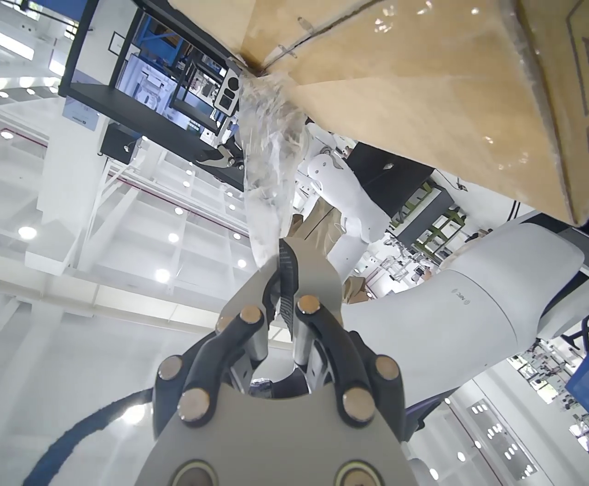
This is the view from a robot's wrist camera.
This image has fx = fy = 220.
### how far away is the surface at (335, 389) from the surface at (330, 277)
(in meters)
Roughly 0.045 meters

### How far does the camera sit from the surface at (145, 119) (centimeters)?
Roughly 75.9 centimeters

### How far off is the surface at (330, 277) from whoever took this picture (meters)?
Roughly 0.097 meters

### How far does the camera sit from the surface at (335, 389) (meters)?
Roughly 0.059 meters

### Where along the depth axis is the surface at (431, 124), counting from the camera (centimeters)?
Roughly 9.7 centimeters

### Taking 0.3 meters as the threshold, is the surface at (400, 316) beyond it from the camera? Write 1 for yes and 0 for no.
1

